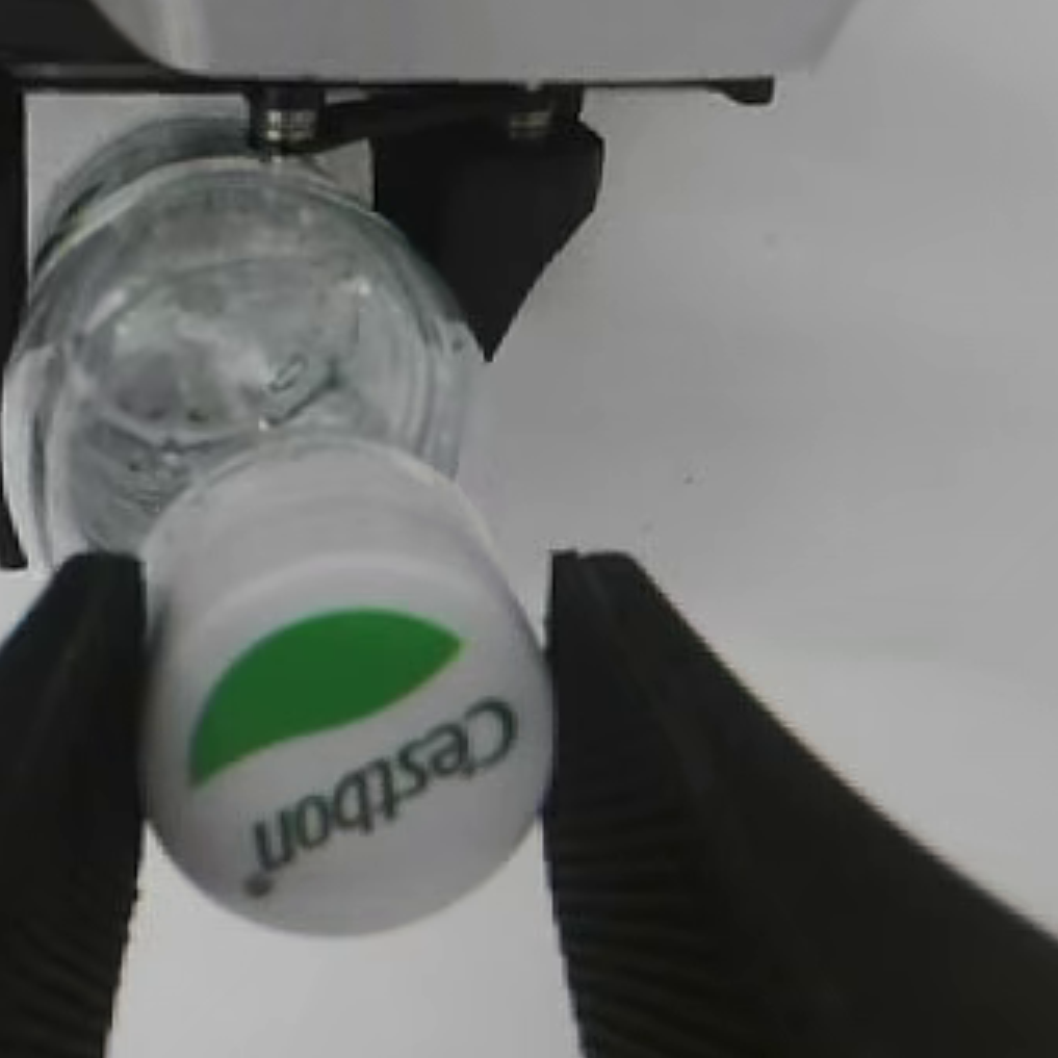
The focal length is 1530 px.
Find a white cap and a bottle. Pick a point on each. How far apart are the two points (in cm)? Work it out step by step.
White cap: pixel (347, 710), depth: about 11.1 cm
Bottle: pixel (238, 382), depth: about 16.9 cm
Difference in the image plane: about 2.6 cm
Depth difference = 16.9 - 11.1 = 5.8 cm
Total distance = sqrt(difference in the image plane^2 + depth difference^2) = sqrt(2.6^2 + 5.8^2) = 6.4 cm
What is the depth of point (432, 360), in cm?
17.7
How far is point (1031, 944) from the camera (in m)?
0.071
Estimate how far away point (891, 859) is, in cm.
7.8
